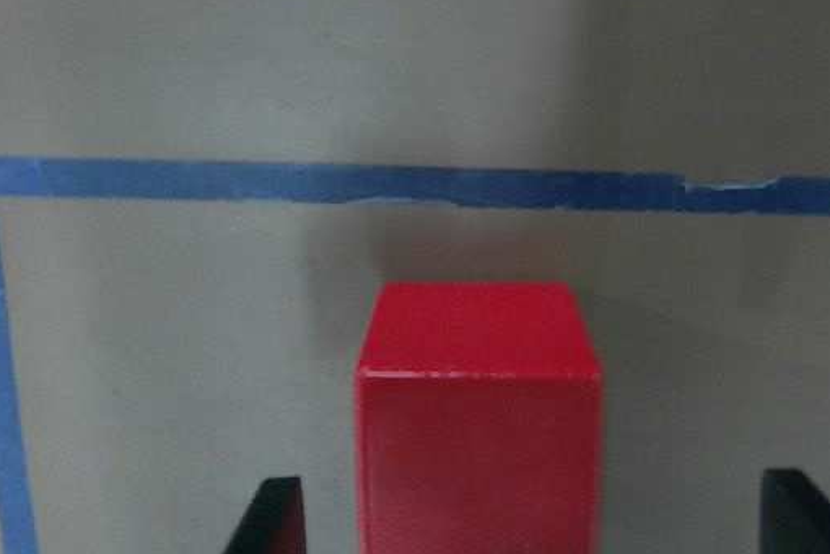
Query: What translation, sideways and vertical only, points the jaws at the red block at (x=476, y=375)?
Result: left: 0.011 m, up: 0.028 m
Query: From where this photo was taken, how far away is the red block at (x=476, y=375)?
Result: around 0.150 m
